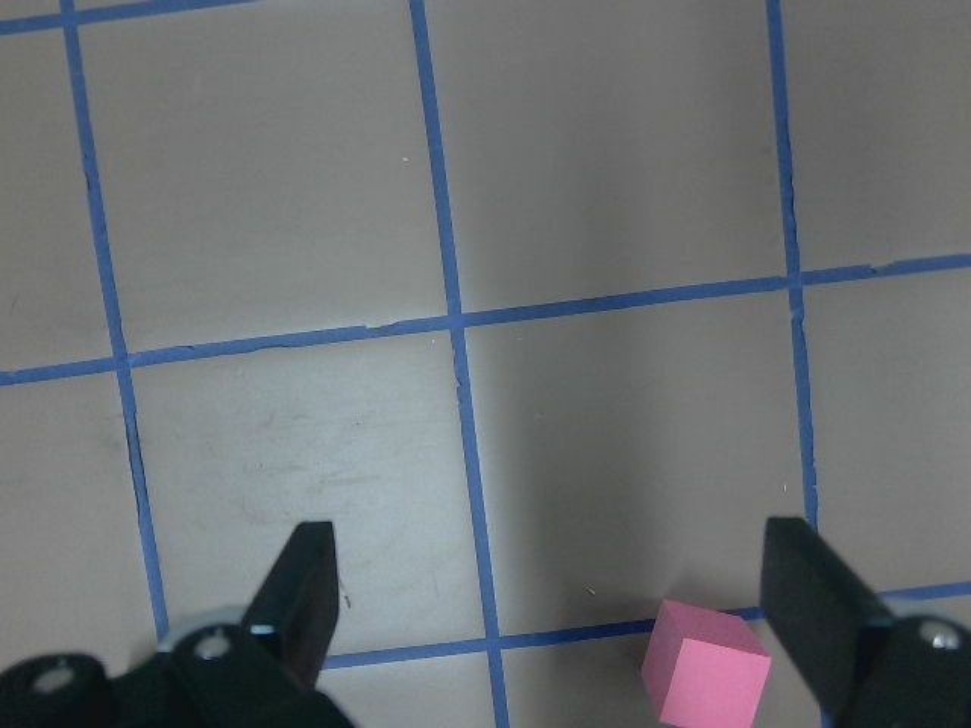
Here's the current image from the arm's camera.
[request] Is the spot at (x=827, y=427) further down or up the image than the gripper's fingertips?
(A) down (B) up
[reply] B
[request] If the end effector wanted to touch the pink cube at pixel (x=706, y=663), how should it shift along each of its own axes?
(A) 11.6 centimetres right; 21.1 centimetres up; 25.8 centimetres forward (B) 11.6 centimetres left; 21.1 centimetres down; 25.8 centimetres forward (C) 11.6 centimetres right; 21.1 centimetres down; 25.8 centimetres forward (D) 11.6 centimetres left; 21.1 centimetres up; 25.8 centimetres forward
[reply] C
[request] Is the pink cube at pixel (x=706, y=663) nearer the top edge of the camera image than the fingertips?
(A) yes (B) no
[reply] B
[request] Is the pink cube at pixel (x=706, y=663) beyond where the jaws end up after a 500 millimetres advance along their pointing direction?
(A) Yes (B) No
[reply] B
